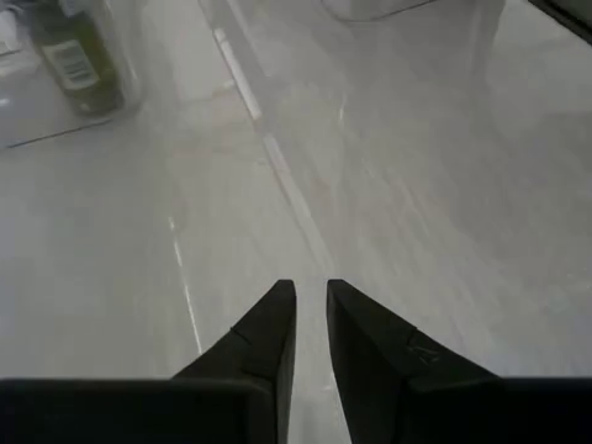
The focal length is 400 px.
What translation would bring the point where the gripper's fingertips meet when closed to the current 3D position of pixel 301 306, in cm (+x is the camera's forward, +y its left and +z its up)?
(10.0, 0.2, -2.4)

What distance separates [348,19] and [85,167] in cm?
24.5

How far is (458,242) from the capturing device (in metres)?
0.224

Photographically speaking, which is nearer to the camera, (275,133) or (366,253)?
(366,253)

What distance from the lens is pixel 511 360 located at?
190 millimetres

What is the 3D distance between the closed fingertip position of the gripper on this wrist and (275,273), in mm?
112

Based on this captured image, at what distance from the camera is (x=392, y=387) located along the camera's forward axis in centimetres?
6.1

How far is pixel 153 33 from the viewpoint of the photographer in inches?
13.94

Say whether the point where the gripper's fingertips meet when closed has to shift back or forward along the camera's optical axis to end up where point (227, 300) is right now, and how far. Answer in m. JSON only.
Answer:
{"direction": "forward", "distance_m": 0.104}

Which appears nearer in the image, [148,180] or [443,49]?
[148,180]

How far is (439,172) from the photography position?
25.1 cm

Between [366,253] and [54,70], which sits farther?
[54,70]

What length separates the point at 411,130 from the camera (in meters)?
0.271

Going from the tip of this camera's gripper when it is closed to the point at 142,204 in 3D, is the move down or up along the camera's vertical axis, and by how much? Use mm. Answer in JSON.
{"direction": "up", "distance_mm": 32}

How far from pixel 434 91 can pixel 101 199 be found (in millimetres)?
241

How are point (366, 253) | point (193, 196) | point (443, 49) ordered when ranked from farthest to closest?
point (443, 49)
point (193, 196)
point (366, 253)

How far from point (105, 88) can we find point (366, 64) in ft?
0.648

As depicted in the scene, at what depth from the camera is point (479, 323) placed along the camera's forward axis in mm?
200

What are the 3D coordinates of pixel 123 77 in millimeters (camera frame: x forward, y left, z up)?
(303, 134, 113)

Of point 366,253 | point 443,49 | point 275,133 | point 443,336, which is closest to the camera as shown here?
point 443,336

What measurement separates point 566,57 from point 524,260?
0.178m

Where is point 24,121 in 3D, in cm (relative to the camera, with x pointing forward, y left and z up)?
(27.8, 19.7, 7.3)

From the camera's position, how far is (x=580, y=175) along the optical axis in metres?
0.243

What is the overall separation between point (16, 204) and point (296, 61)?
23.0 cm

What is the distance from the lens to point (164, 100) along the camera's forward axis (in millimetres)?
304

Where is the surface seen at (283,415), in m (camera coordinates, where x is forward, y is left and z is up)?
(0.073, 0.002, -0.035)

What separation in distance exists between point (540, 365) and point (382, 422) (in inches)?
6.30
